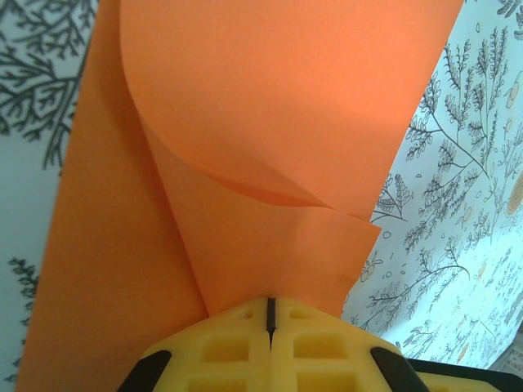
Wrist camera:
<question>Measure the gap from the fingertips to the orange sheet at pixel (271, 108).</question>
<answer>5.8 centimeters</answer>
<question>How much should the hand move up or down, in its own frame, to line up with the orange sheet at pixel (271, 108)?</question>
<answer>up 5.8 centimeters</answer>
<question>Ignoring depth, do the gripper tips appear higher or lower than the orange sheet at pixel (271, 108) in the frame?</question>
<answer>lower</answer>
